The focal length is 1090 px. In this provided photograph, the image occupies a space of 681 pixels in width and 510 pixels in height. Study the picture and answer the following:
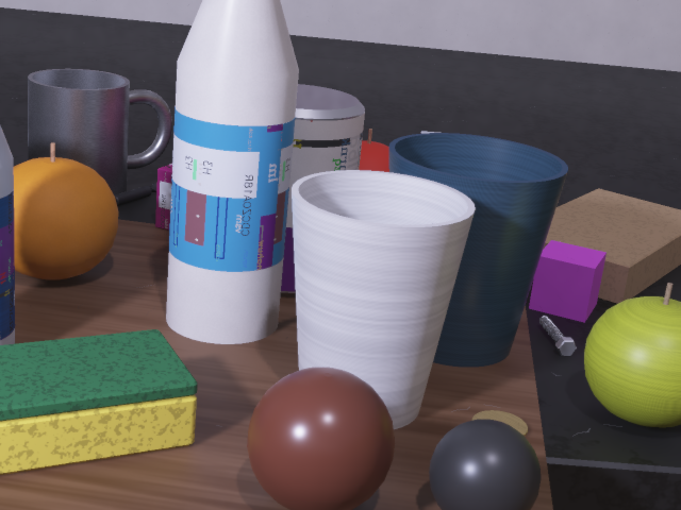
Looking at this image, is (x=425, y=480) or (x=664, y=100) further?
(x=664, y=100)

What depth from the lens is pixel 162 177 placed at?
0.698 meters

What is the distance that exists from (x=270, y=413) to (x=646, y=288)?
14.52 inches

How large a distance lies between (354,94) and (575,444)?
0.733 metres

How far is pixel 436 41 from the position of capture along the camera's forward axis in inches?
59.48

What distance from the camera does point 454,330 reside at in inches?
21.57

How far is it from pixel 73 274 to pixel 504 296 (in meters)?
0.238

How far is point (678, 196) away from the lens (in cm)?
90.9

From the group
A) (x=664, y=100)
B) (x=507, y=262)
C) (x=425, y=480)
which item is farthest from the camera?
(x=664, y=100)

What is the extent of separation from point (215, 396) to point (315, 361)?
55mm

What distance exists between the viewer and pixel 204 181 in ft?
1.732

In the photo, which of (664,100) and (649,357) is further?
(664,100)

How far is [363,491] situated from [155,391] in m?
0.098

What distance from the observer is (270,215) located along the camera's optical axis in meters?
0.542

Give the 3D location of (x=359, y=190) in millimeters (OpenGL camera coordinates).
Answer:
(9, 30, -512)

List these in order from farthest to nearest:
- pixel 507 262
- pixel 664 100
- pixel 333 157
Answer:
pixel 664 100, pixel 333 157, pixel 507 262

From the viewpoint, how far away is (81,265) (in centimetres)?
59.6

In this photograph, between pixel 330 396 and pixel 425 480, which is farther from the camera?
pixel 425 480

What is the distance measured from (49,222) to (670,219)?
422mm

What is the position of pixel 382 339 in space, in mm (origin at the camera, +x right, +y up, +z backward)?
(18, -36, -464)

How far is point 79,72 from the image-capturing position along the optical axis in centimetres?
76.6

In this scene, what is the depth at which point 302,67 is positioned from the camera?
1.288 m

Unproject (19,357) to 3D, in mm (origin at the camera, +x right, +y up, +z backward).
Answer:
(-134, -43, -455)
